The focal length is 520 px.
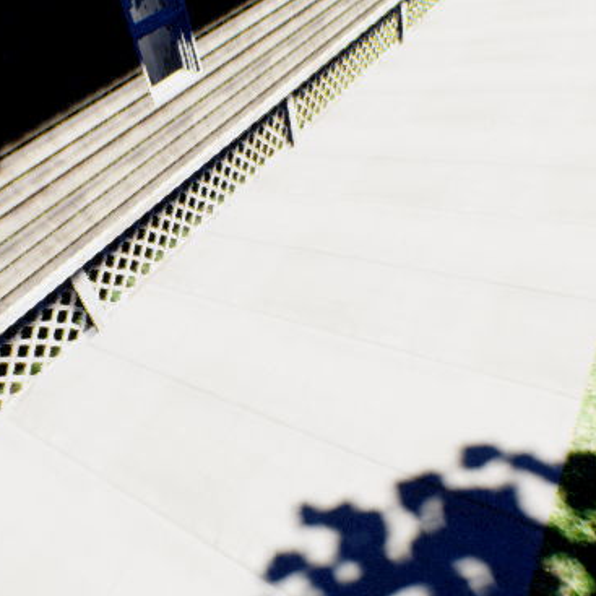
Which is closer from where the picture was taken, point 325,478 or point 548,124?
point 325,478

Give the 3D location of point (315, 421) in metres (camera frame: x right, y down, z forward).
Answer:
(0.13, 1.13, 4.80)

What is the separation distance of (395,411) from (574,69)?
7804 millimetres

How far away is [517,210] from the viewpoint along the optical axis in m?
6.84

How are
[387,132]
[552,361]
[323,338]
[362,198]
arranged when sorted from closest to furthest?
[552,361]
[323,338]
[362,198]
[387,132]

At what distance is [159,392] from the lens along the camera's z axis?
209 inches

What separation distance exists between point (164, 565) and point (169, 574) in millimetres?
80

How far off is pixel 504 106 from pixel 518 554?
290 inches

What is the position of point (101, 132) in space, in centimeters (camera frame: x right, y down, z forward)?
(-224, -188, 564)

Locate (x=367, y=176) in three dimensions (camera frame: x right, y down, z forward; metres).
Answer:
(0.97, -1.81, 8.12)

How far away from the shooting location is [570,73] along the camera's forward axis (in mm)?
9580

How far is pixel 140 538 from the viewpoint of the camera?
4093 millimetres

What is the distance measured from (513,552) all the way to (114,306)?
194 inches

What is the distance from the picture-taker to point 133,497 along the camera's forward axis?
14.4 feet

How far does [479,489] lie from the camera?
13.6 feet

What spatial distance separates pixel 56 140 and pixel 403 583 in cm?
507

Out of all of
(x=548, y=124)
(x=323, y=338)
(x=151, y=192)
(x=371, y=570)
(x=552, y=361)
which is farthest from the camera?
(x=548, y=124)

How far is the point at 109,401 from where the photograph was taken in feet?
17.4

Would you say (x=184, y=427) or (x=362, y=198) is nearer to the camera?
(x=184, y=427)

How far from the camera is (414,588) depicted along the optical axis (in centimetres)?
365

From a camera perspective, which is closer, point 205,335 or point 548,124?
point 205,335

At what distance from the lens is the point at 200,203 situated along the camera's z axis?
838 centimetres

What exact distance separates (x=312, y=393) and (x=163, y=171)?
3.56m
